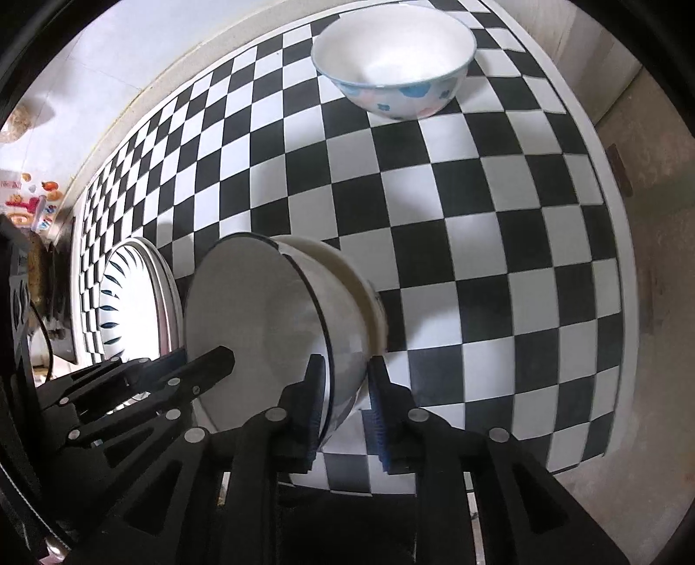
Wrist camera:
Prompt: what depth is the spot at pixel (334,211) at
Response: The camera is 21.6 centimeters from the spot at pixel (334,211).

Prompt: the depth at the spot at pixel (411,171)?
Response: That's 19.9 centimeters.

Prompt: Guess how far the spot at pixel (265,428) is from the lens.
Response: That's 6.9 centimeters.

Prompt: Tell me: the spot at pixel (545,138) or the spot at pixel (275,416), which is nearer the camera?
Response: The spot at pixel (275,416) is closer to the camera.

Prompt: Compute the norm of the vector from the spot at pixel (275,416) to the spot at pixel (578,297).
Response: roughly 23.6 centimeters

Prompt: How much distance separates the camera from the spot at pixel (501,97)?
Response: It's about 17.5 centimeters away.

